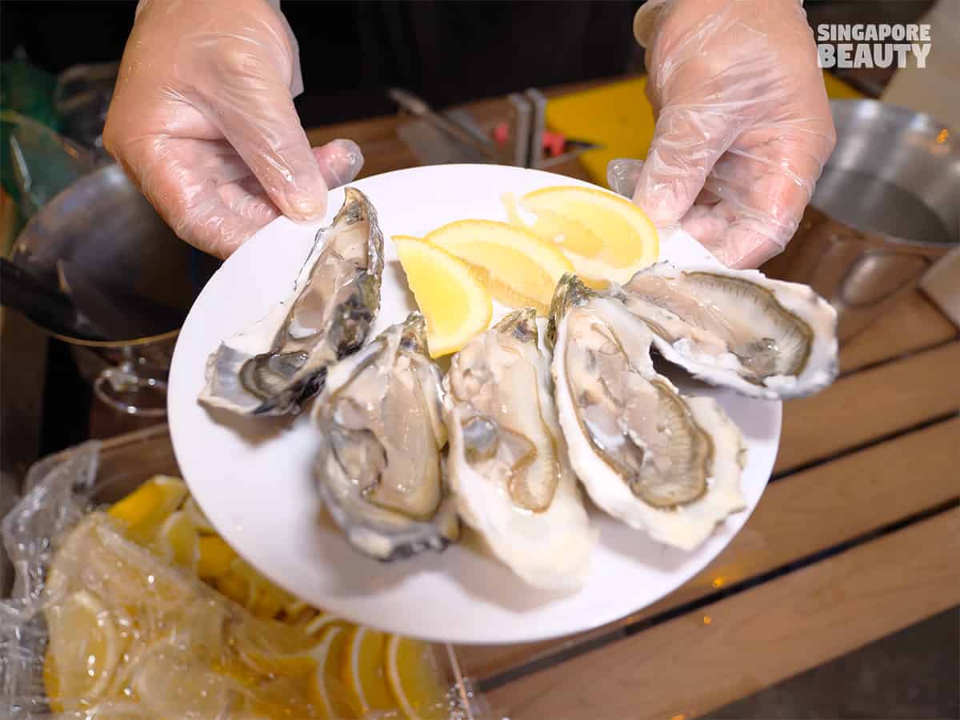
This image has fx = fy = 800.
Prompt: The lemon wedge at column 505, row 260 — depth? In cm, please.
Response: It's 37.3 cm away.

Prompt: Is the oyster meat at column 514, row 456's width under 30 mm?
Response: no

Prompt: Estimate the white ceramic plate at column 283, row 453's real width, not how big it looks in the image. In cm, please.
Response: About 20.8 cm, judging by the image.

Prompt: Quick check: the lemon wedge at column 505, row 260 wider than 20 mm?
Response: yes

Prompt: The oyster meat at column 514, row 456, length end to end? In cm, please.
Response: It comes to about 10.5 cm.

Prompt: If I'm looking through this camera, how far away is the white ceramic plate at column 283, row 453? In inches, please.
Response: Around 12.4 in.

